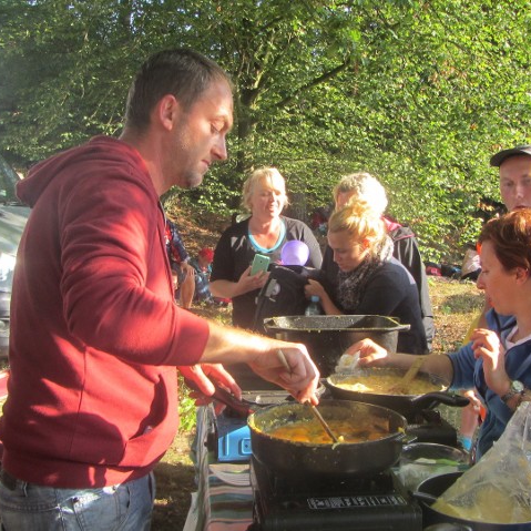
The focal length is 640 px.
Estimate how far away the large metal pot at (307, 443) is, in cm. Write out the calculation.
Endpoints: (249, 434), (406, 434)
Physical size ≈ 35.6 cm
Size in the image = 406 − 249 = 157 px
Distance = focal length × physical size ÷ size in the image = 640 × 35.6 ÷ 157 = 145.1 cm
